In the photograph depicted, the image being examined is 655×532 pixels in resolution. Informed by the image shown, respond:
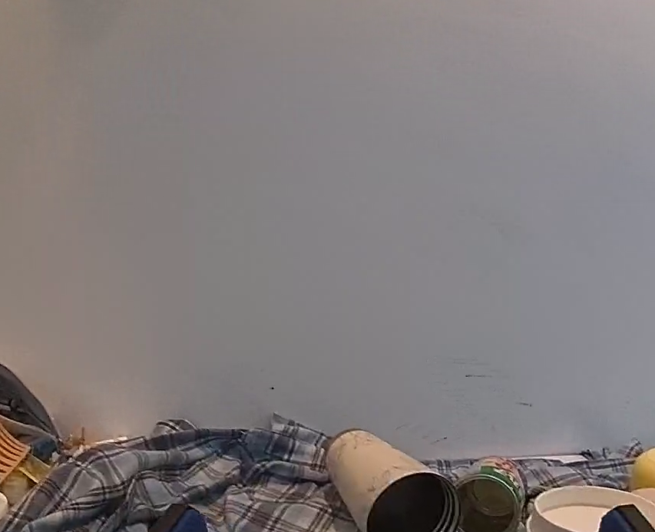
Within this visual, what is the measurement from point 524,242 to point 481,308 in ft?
0.348

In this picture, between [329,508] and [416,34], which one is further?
[416,34]

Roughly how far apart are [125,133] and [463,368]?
0.544m

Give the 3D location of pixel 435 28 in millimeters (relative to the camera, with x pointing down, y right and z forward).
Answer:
(-335, 130, 581)

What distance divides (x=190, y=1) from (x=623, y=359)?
805mm

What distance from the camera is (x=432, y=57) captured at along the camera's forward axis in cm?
58.0

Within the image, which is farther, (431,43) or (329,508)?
(431,43)

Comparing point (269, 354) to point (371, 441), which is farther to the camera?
point (269, 354)

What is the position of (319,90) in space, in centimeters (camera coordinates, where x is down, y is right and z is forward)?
(-22.6, -1.6, 57.9)

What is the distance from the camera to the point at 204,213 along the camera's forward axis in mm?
576

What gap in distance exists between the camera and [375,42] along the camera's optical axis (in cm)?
58.0

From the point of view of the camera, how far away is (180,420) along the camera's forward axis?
0.569 meters

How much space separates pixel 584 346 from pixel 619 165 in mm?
272

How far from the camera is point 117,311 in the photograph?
1.881 feet

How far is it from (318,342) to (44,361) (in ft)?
1.285

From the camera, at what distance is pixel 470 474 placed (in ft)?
1.194

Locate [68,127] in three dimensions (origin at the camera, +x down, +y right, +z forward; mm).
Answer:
(-212, -366, 577)

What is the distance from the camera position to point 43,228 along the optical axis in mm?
574

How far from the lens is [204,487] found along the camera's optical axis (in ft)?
1.398

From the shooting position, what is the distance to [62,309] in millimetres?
573

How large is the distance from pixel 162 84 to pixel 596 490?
0.640 meters
